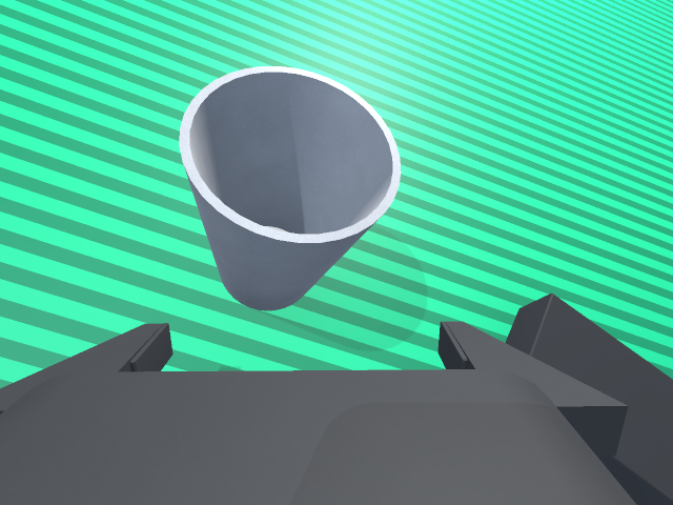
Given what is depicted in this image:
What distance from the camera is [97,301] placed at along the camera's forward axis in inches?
7.30

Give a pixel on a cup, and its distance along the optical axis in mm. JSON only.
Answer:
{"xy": [284, 178], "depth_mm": 190}

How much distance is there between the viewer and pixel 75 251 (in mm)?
193

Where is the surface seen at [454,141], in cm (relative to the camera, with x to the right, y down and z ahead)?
(9.1, -8.5, 30.0)

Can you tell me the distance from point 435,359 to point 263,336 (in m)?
0.095

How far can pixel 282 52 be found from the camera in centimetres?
29.5

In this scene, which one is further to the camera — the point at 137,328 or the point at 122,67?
the point at 122,67

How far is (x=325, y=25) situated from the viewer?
0.322 m

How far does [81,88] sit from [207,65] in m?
0.079

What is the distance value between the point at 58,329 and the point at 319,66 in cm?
24.2

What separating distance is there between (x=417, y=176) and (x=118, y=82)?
20.3 cm

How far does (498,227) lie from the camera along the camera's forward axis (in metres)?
0.272

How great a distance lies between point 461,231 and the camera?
262 mm

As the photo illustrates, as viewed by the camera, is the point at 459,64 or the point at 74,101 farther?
the point at 459,64

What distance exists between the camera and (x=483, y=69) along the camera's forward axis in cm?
35.2

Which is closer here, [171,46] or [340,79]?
[171,46]

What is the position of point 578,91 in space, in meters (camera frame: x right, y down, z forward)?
(0.234, -0.156, 0.378)

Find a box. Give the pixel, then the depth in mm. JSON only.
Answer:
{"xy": [615, 378], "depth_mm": 205}

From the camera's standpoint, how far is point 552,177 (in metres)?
0.311
